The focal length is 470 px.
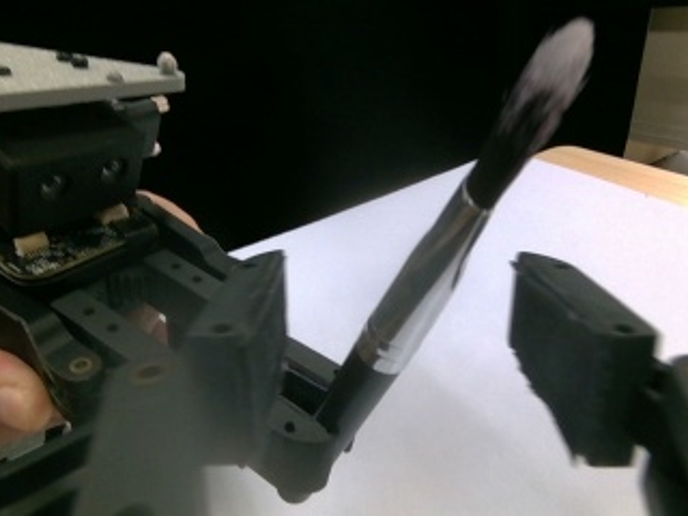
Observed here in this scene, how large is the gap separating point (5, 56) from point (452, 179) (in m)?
0.448

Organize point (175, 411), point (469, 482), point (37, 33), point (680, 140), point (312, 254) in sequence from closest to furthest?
point (175, 411)
point (469, 482)
point (312, 254)
point (37, 33)
point (680, 140)

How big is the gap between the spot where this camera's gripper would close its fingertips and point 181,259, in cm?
8.7

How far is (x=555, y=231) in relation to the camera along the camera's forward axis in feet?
1.284

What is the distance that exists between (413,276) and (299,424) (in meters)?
0.052

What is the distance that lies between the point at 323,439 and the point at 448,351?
204 millimetres

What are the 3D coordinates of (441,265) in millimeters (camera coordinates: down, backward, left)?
(1, -82, -17)

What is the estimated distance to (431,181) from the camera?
1.730 feet

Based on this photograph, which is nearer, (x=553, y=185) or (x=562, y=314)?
(x=562, y=314)

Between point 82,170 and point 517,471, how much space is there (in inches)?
8.77

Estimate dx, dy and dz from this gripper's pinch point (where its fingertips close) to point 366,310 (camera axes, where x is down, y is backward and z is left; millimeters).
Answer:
(34, -242, -5)

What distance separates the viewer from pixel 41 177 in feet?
0.416

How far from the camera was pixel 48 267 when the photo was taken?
0.136 metres

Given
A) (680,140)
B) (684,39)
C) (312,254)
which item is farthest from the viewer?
(680,140)

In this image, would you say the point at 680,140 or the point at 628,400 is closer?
the point at 628,400

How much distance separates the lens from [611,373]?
0.068 meters

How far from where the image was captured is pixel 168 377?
0.235 feet

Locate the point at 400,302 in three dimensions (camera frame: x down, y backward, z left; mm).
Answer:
(8, -90, -11)

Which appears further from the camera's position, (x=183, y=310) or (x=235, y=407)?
(x=183, y=310)

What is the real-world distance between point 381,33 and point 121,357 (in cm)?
78.5

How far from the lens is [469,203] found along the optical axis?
75 millimetres

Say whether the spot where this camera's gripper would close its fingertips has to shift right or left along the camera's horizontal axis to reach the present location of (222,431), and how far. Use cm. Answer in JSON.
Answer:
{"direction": "left", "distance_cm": 3.2}

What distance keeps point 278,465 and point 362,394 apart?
3.1 centimetres

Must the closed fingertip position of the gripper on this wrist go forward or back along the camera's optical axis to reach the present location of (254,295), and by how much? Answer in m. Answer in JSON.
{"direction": "back", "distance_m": 0.026}

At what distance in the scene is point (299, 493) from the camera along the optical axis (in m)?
0.118

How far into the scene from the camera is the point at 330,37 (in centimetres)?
75.4

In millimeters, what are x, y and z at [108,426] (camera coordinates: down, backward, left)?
(22, -62, 31)
